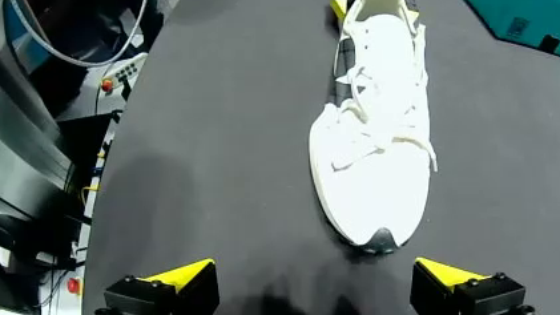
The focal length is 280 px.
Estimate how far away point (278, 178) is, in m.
0.270
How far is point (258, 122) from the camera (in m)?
0.301
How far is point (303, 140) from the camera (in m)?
0.291
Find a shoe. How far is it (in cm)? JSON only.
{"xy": [371, 156], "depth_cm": 21.6}
